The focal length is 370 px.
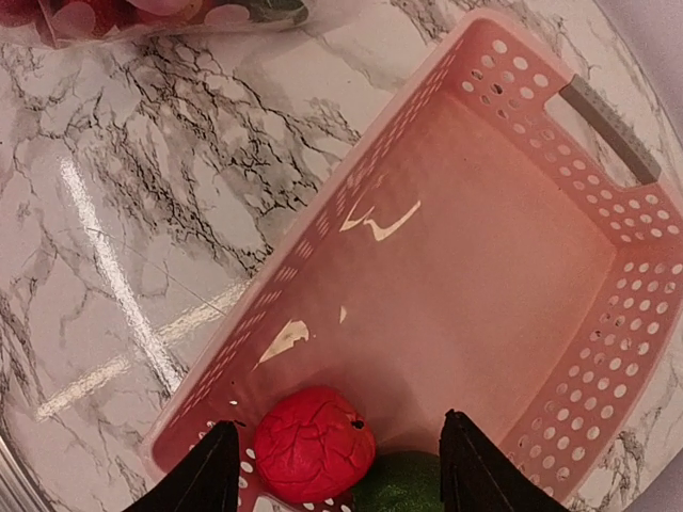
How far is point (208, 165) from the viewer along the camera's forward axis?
0.226 metres

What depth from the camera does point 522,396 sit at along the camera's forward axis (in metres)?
0.225

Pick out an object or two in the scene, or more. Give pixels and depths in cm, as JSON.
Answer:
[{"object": "red fruit", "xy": [314, 445], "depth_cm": 16.3}, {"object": "green fruit", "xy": [403, 481], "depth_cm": 17.7}]

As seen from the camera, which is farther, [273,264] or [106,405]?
[106,405]

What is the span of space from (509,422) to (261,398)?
17.5 centimetres

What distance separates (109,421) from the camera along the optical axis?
217mm

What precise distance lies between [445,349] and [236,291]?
138 millimetres

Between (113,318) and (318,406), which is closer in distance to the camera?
(318,406)

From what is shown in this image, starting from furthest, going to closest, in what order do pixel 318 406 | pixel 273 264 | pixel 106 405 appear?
pixel 106 405 → pixel 318 406 → pixel 273 264

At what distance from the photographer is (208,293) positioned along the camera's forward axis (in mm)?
224

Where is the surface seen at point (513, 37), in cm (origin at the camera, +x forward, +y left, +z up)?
(15.2, -9.4, 11.2)

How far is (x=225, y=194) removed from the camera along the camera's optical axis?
8.90 inches

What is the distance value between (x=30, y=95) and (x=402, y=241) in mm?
331

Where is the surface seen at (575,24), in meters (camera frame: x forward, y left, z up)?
(0.243, -0.226, 0.213)

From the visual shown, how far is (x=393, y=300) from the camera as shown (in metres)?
0.224

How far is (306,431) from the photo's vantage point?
0.167 m

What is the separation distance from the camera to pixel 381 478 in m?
0.182

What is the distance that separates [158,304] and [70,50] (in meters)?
0.233
